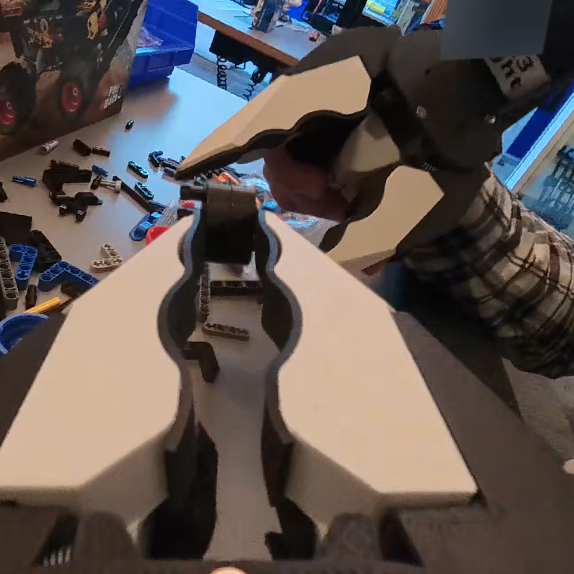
[request] Estimate the distance between the camera and the spot at (160,481).
[reply] 2.8 inches
[request] Estimate the distance between the camera and the spot at (450,317).
[reply] 15.7 inches
[request] Estimate the distance between the camera and the spot at (254,441).
[reply] 9.7 inches
[request] Estimate the distance between the camera and the spot at (81,182).
[reply] 14.2 inches
[request] Estimate the distance between the camera and the spot at (74,289).
[reply] 10.5 inches
